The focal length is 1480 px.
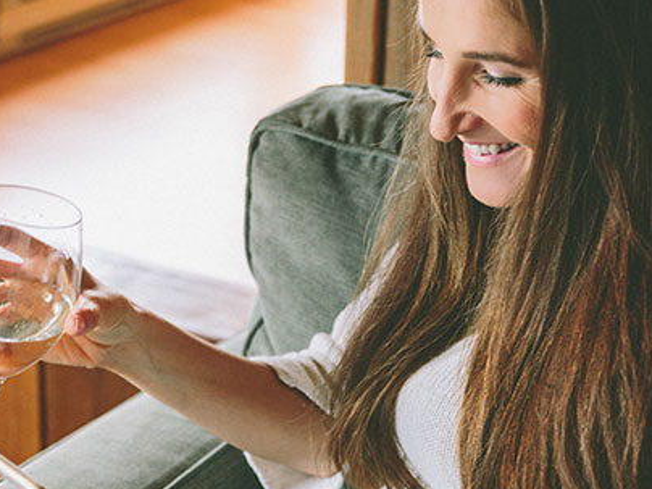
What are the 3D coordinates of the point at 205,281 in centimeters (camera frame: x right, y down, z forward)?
(-16, 5, 193)

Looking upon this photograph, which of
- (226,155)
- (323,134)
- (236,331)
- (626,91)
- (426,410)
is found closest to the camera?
(626,91)

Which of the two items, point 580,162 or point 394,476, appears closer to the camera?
point 580,162

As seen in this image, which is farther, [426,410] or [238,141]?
[238,141]

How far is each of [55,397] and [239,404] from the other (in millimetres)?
728

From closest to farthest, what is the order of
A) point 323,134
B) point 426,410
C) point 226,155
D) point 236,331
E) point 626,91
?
point 626,91 → point 426,410 → point 323,134 → point 236,331 → point 226,155

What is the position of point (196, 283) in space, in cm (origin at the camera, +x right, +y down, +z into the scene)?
(-17, 5, 190)

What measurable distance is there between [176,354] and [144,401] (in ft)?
0.76

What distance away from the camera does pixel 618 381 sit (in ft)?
3.36

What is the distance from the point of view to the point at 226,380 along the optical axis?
4.28 ft

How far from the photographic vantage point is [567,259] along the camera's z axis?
1.06 metres

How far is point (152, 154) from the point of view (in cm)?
397

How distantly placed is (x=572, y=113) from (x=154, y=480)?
0.57 m

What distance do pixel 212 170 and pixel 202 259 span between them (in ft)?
1.91

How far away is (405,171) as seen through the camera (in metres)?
1.32

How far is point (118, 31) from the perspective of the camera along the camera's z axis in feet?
16.6

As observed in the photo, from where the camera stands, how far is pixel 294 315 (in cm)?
148

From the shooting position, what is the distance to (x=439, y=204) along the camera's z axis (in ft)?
4.01

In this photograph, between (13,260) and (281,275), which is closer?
(13,260)

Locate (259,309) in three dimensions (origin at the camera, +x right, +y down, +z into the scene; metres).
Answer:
(-0.07, 0.07, 1.59)

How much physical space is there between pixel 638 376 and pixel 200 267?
2.33 metres

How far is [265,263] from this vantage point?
1.51 metres
